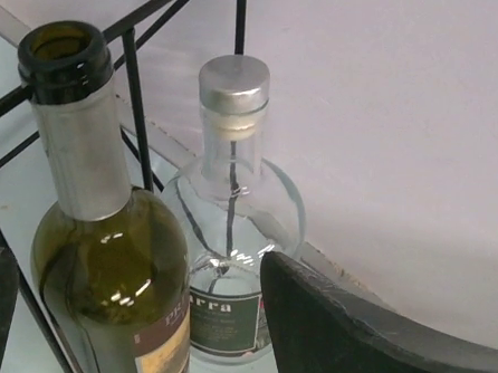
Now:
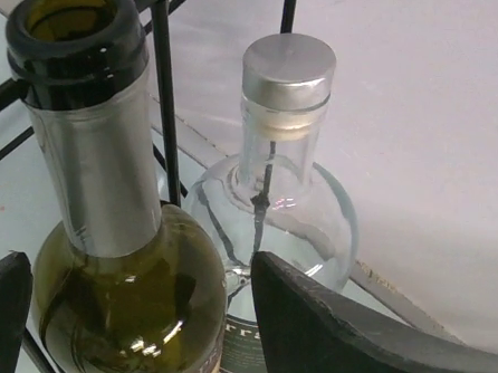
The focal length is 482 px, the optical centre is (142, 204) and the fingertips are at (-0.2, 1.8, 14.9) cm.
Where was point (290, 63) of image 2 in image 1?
[237, 77]
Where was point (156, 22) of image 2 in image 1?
[127, 47]
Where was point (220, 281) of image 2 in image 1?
[182, 254]
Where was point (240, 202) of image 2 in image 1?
[205, 193]
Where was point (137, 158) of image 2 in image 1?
[110, 143]
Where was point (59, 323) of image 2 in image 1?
[55, 281]
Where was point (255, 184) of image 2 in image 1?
[216, 178]
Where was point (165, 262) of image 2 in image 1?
[135, 230]
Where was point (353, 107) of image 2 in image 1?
[305, 117]
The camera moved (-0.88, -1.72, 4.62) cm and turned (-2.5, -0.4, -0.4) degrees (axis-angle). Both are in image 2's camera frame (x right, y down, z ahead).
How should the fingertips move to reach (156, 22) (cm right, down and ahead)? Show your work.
Same point in image 1: (127, 47)
Lens distortion: small
Corrected for the turn = (127, 47) rotated by (2.5, 0.4, 0.4) degrees = (131, 23)
Parallax in x = 131 − 156 = -25 px
Pixels from centre = 131 − 142 = -11 px
Depth = (focal length × move right − pixels from centre × move ahead) / parallax = (482 × (-0.88) − (-11) × 4.62) / (-25) = (-424.16 − (-50.82)) / (-25) = -373.34 / (-25) = 14.9 cm
Right of the camera = (x − centre x) × depth / focal length = (156 − 142) × 14.9 / 482 = 0.4 cm
Down from the camera = (y − centre y) × depth / focal length = (22 − 204) × 14.9 / 482 = -5.6 cm
Offset = (right, down, depth) − fingertips = (0.4, -5.6, 14.9) − (-0.2, 1.8, 14.9) = (0.6, -7.4, 0.0) cm
Between the fingers? no
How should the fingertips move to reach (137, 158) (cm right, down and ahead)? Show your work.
Same point in image 1: (110, 143)
Lens distortion: small
Corrected for the turn = (110, 143) rotated by (2.5, 0.4, 0.4) degrees = (114, 121)
Parallax in y = 121 − 158 = -37 px
Pixels from centre = 121 − 204 = -83 px
Depth = (focal length × move down − pixels from centre × move ahead) / parallax = (482 × (-1.72) − (-83) × 4.62) / (-37) = (-829.04 − (-383.46)) / (-37) = -445.58 / (-37) = 12.0 cm
Right of the camera = (x − centre x) × depth / focal length = (137 − 142) × 12.0 / 482 = -0.1 cm
Down from the camera = (y − centre y) × depth / focal length = (158 − 204) × 12.0 / 482 = -1.1 cm
Offset = (right, down, depth) − fingertips = (-0.1, -1.1, 12.0) − (-0.2, 1.8, 14.9) = (0.1, -2.9, -2.9) cm
Between the fingers? no
